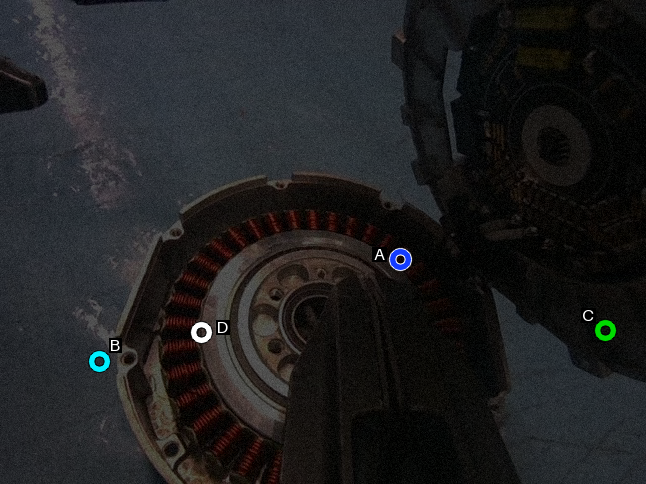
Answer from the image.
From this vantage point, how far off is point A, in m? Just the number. 0.117
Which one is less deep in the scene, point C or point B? point C
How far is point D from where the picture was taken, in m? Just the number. 0.099
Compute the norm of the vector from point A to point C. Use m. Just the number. 0.052
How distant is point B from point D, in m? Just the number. 0.044
